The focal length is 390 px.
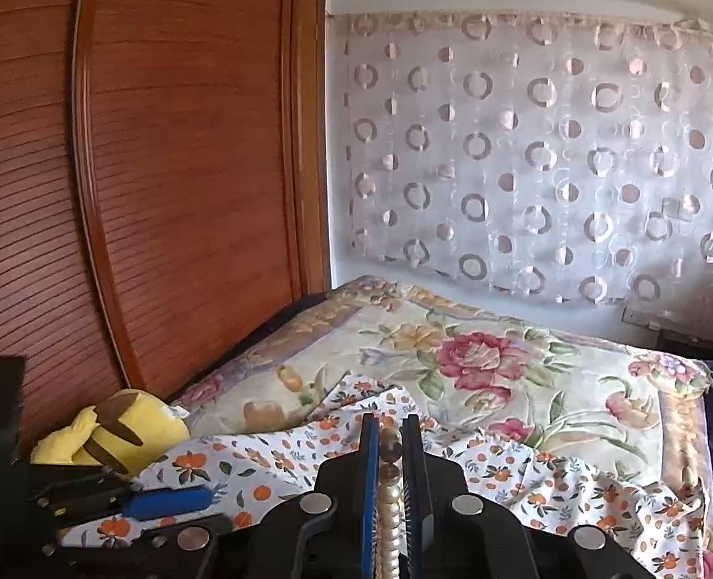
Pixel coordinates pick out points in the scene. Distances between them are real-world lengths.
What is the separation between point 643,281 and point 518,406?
127.2 cm

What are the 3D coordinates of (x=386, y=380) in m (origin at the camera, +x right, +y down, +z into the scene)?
(0.078, 0.241, 1.022)

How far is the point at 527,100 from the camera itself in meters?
1.62

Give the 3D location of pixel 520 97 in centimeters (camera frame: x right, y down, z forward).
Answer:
(76.5, -95.8, 163.3)

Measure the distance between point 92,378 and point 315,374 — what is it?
0.60 meters

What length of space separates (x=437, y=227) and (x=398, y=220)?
235mm

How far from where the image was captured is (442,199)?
2042mm

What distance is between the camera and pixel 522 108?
1649mm

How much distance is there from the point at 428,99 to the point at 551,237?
0.96m

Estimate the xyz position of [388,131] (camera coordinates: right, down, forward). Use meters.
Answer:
(0.164, -0.883, 2.061)

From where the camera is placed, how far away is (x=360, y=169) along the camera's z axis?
222.5 cm

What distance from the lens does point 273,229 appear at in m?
1.30

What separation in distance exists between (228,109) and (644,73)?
1755 millimetres

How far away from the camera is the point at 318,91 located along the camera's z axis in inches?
82.11

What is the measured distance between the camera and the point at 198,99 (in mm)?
917

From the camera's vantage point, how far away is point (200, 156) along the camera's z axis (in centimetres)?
97.9

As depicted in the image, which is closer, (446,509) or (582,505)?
(446,509)

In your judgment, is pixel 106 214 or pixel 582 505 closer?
pixel 582 505

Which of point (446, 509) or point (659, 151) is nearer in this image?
point (446, 509)

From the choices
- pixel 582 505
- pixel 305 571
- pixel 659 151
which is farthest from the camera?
pixel 659 151

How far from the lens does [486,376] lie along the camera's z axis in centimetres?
102.2

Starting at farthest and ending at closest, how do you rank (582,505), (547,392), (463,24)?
(463,24), (547,392), (582,505)

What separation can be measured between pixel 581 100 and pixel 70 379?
85.87 inches
